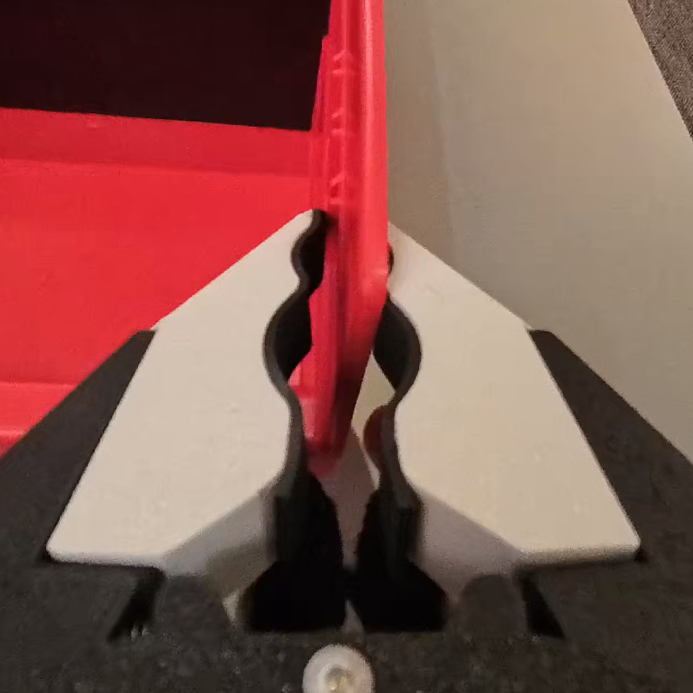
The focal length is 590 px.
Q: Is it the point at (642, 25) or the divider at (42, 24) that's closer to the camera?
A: divider at (42, 24)
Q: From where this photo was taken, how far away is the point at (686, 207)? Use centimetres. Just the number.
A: 24.3
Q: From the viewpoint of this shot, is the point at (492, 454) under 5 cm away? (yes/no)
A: No.
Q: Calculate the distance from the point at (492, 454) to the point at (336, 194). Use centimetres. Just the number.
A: 8.8
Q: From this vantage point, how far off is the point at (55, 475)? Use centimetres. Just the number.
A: 7.4
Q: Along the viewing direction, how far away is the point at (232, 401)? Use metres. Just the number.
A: 0.084
